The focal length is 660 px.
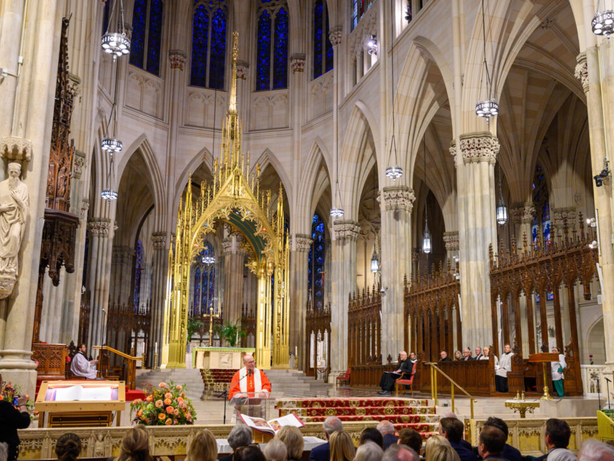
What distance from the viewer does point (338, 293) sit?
947 inches

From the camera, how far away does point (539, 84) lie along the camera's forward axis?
2182 cm

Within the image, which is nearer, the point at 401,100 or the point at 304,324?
the point at 401,100

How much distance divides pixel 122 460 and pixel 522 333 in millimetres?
20385

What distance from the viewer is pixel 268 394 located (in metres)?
8.76

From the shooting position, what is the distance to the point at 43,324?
1412cm

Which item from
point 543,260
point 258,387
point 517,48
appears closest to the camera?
point 258,387

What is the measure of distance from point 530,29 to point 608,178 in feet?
23.9

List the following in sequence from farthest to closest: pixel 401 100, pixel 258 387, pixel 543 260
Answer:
pixel 401 100 → pixel 543 260 → pixel 258 387

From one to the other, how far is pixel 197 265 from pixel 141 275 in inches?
138

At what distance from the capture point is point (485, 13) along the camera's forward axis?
16.3 meters

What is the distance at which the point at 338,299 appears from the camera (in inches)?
944

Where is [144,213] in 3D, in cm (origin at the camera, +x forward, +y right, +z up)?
(3278, -793, 83)

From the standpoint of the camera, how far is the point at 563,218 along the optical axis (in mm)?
22616

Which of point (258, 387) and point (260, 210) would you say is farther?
point (260, 210)

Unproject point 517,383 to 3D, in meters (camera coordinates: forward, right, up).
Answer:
(13.71, 4.41, -3.22)

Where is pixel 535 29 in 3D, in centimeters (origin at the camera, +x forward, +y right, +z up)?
(1722, 602, 530)

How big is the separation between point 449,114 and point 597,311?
881 centimetres

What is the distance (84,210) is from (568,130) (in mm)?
16198

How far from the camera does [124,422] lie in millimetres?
10550

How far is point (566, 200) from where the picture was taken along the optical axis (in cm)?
2295

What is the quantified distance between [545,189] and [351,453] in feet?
76.4

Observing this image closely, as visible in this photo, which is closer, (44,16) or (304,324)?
(44,16)
